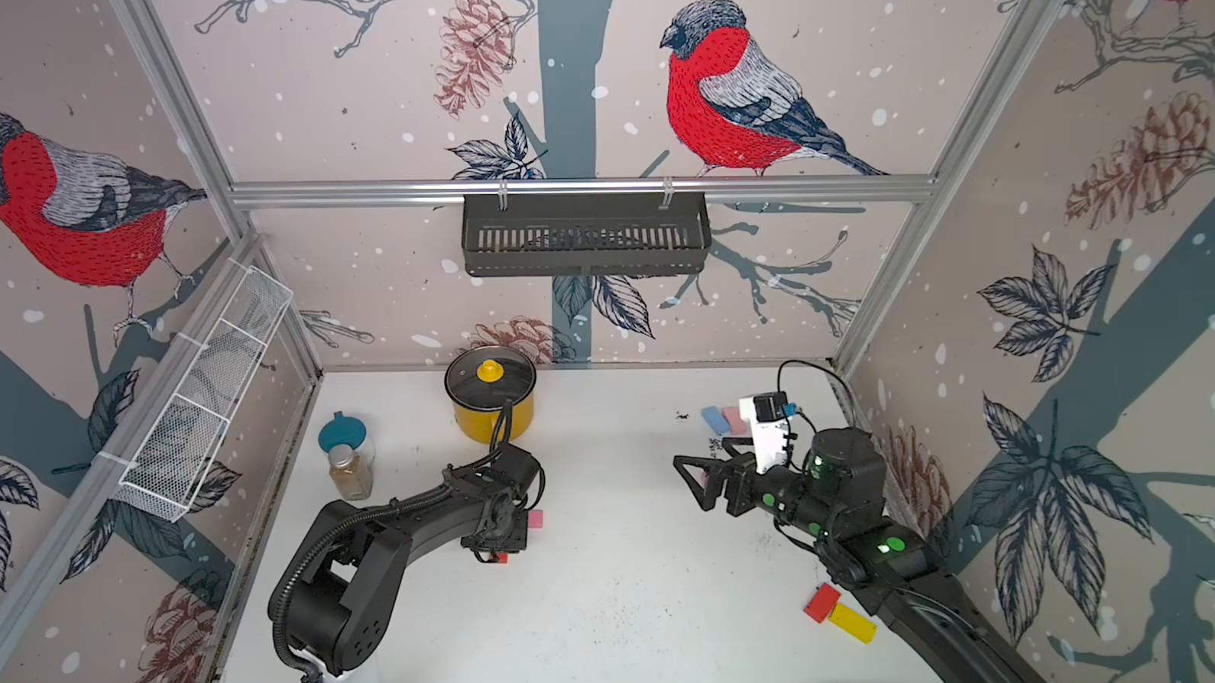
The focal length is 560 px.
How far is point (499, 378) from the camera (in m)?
1.028
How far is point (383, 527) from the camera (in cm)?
52.2
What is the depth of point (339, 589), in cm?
50.4
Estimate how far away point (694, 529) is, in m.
0.971
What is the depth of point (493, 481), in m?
0.720
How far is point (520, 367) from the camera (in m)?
1.097
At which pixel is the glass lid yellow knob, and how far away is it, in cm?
(482, 378), 103.5 cm
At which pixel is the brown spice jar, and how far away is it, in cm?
(351, 467), 96.4 cm
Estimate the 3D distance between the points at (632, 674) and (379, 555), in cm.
51.2
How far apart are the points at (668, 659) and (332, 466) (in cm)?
63.3
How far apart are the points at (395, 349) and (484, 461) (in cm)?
56.7
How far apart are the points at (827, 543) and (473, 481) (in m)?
0.404
